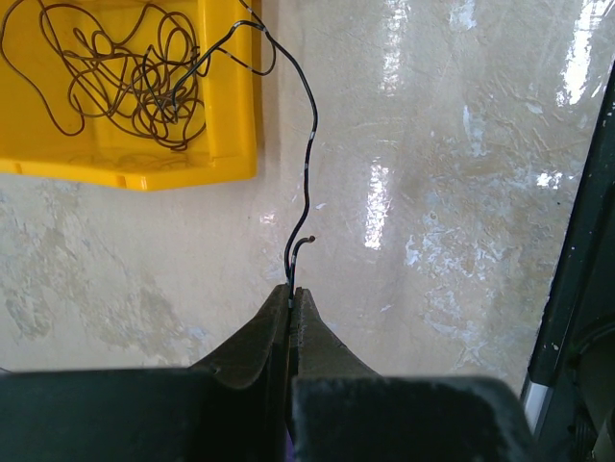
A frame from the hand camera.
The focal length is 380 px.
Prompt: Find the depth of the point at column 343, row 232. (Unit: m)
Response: Approx. 0.25 metres

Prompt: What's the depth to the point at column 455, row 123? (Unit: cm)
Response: Approx. 21 centimetres

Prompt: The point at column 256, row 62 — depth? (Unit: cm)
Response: Approx. 24 centimetres

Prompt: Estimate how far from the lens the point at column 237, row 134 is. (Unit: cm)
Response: Approx. 22 centimetres

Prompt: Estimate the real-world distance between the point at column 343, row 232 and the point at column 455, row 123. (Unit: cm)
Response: Approx. 10 centimetres

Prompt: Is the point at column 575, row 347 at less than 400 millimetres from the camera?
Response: Yes

